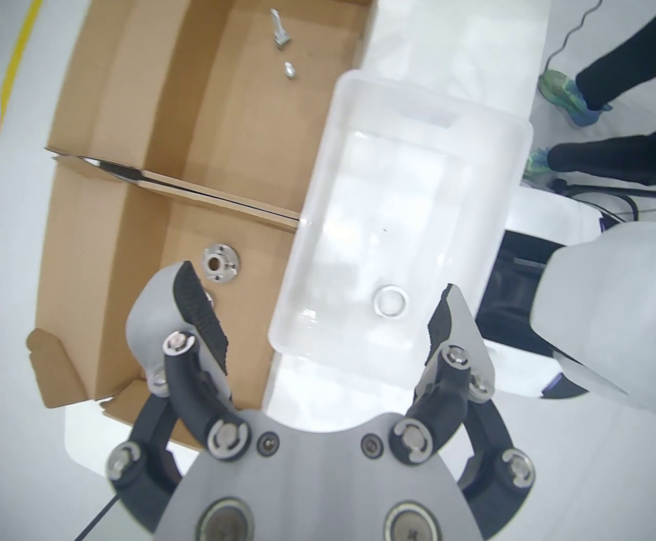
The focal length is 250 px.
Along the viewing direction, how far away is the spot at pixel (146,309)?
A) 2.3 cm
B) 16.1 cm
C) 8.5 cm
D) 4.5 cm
C
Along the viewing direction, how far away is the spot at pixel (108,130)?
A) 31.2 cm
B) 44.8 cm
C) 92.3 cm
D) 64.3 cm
A
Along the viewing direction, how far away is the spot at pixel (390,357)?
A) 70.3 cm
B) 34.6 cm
B
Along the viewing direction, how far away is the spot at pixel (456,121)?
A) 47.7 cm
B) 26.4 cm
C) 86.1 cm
B
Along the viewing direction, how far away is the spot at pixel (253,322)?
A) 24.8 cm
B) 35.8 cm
B
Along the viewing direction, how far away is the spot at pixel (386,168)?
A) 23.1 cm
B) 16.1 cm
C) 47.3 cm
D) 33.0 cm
D
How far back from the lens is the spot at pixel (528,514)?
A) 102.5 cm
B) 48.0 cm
A
